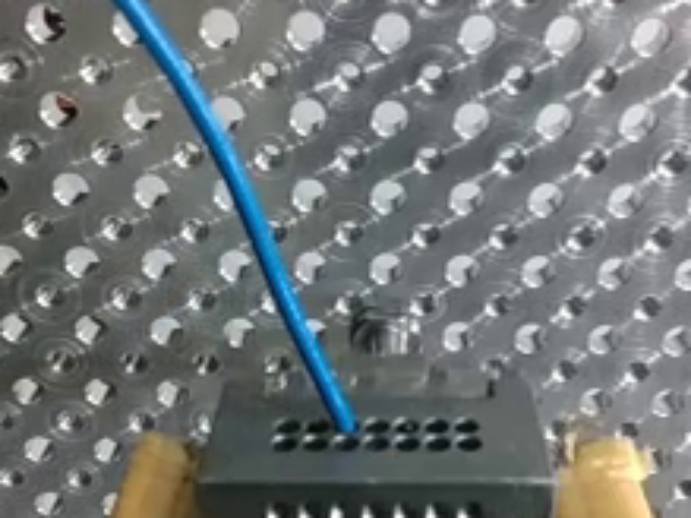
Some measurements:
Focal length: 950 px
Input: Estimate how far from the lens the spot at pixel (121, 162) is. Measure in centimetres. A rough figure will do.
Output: 24 cm.
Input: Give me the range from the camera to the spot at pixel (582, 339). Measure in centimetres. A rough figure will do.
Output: 26 cm.
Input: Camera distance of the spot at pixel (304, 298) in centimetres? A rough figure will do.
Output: 25 cm.
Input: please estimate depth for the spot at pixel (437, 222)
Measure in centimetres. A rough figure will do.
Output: 24 cm.
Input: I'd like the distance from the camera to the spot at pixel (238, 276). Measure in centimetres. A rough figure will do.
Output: 25 cm.
